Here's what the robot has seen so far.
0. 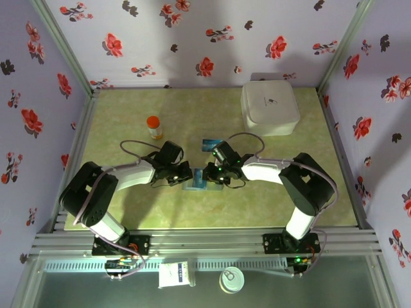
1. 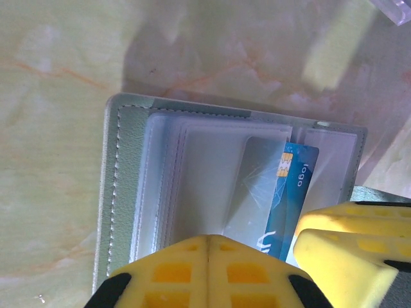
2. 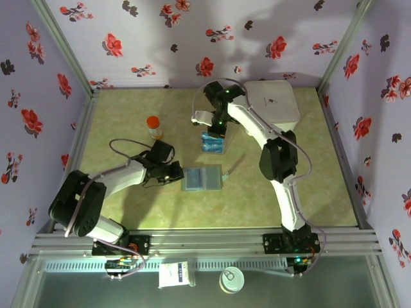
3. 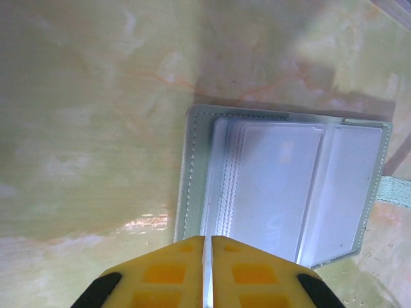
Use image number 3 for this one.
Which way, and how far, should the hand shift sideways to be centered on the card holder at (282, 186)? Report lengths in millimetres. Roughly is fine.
37mm to the right
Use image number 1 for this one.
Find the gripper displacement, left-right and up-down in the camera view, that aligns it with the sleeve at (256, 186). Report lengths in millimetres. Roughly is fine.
21mm to the right, then 6mm up
